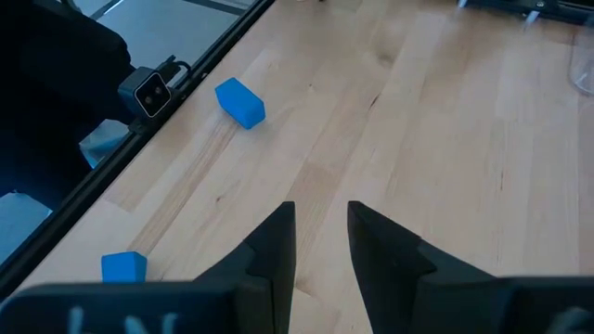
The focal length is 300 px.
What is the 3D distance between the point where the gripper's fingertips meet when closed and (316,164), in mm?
236

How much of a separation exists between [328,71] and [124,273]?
350 mm

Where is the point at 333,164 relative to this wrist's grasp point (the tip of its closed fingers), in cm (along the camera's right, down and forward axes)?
(3.3, -2.1, 23.4)

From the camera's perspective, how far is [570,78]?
1.346 ft

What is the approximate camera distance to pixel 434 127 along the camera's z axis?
0.370 meters

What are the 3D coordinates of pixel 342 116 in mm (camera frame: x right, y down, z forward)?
(61, -65, 383)

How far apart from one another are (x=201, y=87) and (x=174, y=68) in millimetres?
44

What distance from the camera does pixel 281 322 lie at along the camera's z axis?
0.067m

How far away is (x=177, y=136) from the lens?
37.3 cm

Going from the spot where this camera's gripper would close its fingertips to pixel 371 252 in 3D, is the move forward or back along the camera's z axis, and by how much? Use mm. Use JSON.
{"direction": "back", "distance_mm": 27}

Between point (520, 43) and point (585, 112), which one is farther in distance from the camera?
point (520, 43)

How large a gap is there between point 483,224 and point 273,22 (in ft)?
1.419

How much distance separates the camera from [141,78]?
1.161 ft

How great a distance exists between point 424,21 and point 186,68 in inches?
15.71

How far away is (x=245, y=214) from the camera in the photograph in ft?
1.027

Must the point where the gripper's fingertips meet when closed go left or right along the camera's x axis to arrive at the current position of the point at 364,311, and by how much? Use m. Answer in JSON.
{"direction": "right", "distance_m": 0.050}

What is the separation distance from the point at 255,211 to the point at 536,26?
21.30 inches

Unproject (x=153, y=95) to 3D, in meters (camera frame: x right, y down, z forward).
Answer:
(-0.178, -0.089, 0.368)

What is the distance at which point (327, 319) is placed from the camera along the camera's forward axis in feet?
0.844

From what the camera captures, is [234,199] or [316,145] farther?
[316,145]

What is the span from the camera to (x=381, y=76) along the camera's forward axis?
42.3cm

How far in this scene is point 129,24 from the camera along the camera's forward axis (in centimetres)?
148.6

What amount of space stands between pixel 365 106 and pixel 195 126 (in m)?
0.223

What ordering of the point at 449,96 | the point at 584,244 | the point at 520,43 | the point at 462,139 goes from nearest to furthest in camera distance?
the point at 584,244
the point at 462,139
the point at 449,96
the point at 520,43

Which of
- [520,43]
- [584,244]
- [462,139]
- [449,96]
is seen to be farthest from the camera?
[520,43]

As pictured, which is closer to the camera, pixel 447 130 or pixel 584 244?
pixel 584 244

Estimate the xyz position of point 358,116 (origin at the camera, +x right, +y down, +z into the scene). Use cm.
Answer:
(8.1, -6.5, 38.3)
